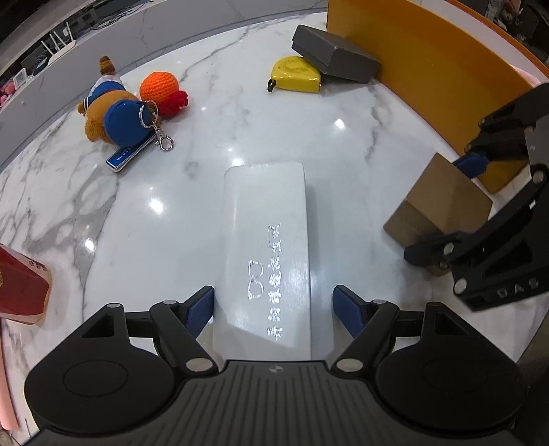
[request] How much distance separates the camera from the surface at (428,71)?
[reply] 179 millimeters
[request] i need the depth for the surface at (72,324)
[reply] 157 millimeters
[request] What's the camera's distance to the surface at (313,321)?
[reply] 156 millimeters
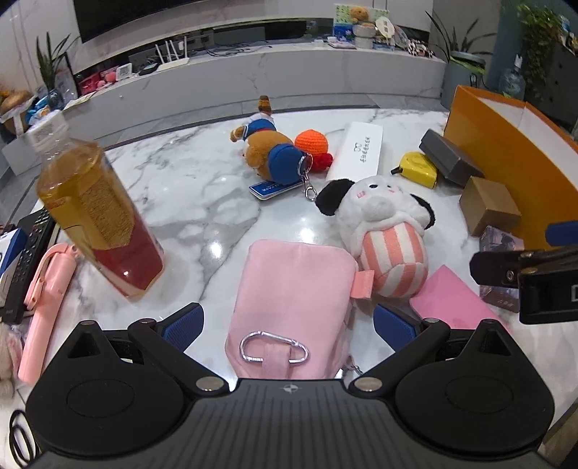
[request] How much distance separates the camera from the surface at (269,341)?
[reply] 169 millimeters
[request] i need the depth for the surface at (241,73)
[reply] 1296 millimeters
[request] What's the camera's distance to the surface at (412,246)?
[reply] 194 millimeters
